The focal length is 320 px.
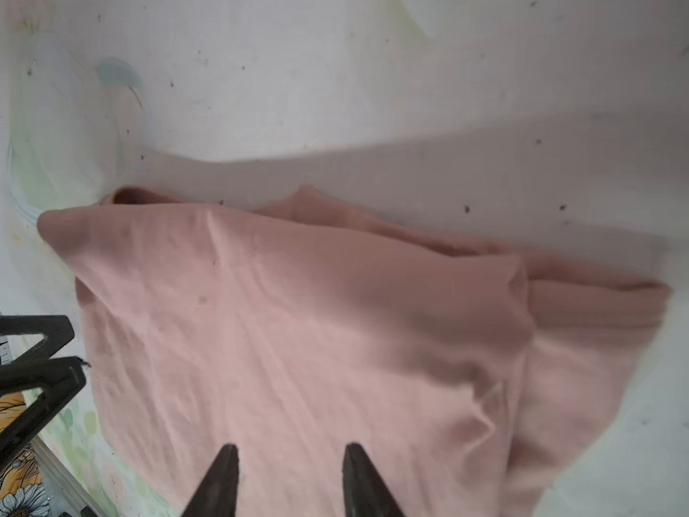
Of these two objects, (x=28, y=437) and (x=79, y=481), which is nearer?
(x=28, y=437)

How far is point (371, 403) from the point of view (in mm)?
119

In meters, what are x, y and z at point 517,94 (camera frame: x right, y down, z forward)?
(0.051, -0.046, 0.112)

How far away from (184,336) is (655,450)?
7.28 inches

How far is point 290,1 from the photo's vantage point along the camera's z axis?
134 millimetres

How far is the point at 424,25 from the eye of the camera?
11.8 cm

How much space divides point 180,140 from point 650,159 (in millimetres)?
192

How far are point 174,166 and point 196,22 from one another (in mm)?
69

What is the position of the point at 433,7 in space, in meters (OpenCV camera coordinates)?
(0.027, -0.076, 0.116)

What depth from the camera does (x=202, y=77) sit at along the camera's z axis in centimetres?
15.9

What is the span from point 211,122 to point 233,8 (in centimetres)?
4.7

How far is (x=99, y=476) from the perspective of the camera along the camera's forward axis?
368 millimetres

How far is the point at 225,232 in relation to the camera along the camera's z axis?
5.17 inches

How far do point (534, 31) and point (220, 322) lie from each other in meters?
0.15

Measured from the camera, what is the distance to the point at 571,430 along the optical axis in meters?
0.12

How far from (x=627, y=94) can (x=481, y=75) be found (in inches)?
1.42

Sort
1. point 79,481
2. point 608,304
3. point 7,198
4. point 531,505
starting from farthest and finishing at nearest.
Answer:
point 79,481 → point 7,198 → point 531,505 → point 608,304

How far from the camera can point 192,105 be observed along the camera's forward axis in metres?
0.17

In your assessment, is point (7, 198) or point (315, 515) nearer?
point (315, 515)

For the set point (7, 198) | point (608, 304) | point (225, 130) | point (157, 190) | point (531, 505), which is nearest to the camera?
point (608, 304)

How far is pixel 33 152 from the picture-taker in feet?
0.84

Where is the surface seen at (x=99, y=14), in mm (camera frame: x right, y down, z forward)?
(-149, -139, 181)
